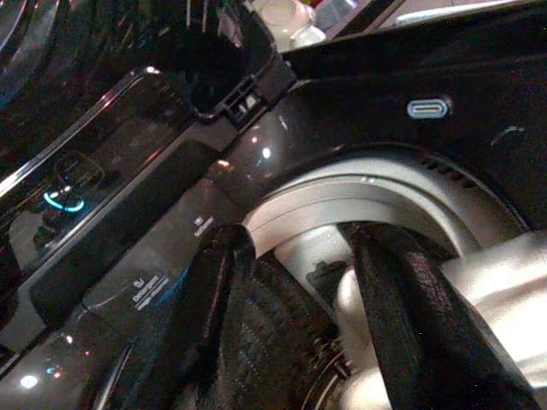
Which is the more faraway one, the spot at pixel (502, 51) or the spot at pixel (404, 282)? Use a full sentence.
In this photo, of the spot at pixel (502, 51) and the spot at pixel (404, 282), the more distant one is the spot at pixel (502, 51).
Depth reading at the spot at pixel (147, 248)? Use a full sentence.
The distance between the lens and the spot at pixel (147, 248) is 16.3 in.
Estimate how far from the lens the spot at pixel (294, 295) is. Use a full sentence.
Along the camera's viewing axis, the spot at pixel (294, 295) is 25.4 in out.
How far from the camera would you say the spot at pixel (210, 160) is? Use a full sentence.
The camera sees the spot at pixel (210, 160) at a depth of 16.8 in.
